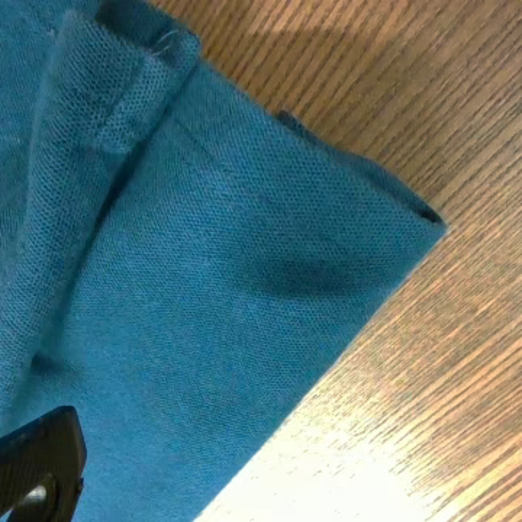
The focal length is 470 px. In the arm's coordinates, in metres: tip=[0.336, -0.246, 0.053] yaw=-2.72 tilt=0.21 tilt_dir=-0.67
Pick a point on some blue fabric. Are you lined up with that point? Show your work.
Blue fabric: at (134, 255)
Going straight down, the gripper lands at: (332, 329)
Gap right in the image: about -0.063 m
Gap up in the image: about 0.022 m
Image right, in the arm's axes = (cos(yaw), sin(yaw)) = (cos(-2.72), sin(-2.72)) = (-0.912, -0.409)
Image up, in the arm's axes = (-sin(yaw), cos(yaw)) = (0.409, -0.912)
Move = gap right * image right + gap up * image up = -0.063 * (-0.912, -0.409) + 0.022 * (0.409, -0.912) = (0.066, 0.006) m
New position = tip + move = (0.336, -0.246) + (0.066, 0.006) = (0.402, -0.240) m
Length of the move = sqrt(0.066^2 + 0.006^2) = 0.066 m
Lined up (within 0.02 m)? 0.066 >= 0.02, so no
